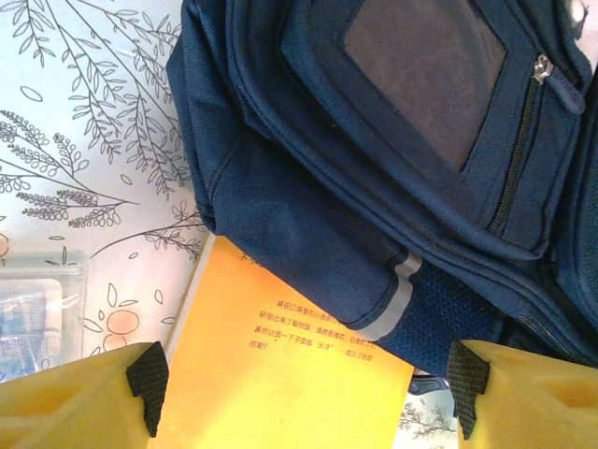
How do pixel (107, 370) and pixel (106, 226) compare, which is closer to the camera? Return JSON. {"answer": "pixel (107, 370)"}
Kindly provide the distance between pixel (460, 197) and pixel (82, 37). Give it in centimeters. Roughly is fine. Return JSON. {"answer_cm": 17}
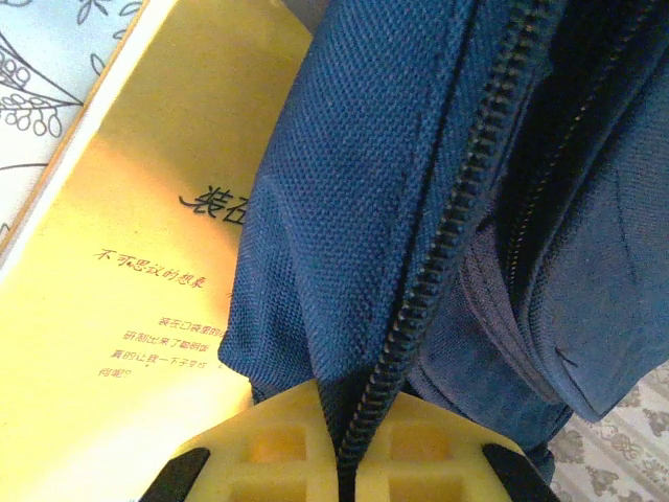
Kindly provide the distance between the orange-yellow book seen at (136, 272) and pixel (176, 204). Give it in centimeters. Roughly is fine. Return JSON. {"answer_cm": 2}
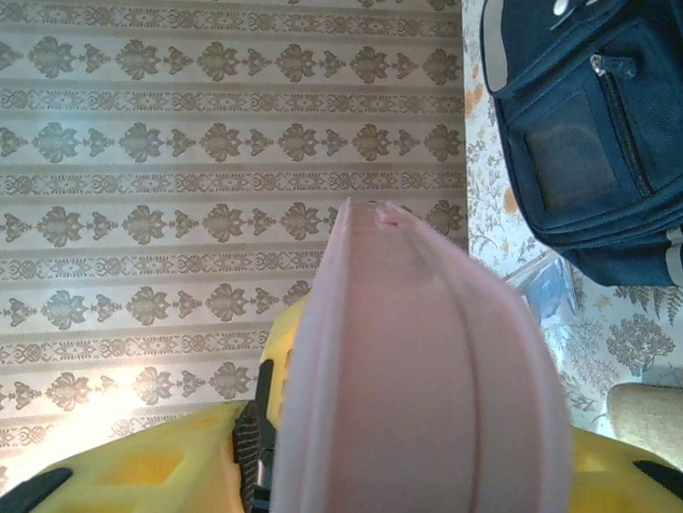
Kindly provide the distance between the walls seen at (158, 159) and pixel (72, 94). Give it in centimeters. Roughly is fine. Return JSON. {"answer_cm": 17}
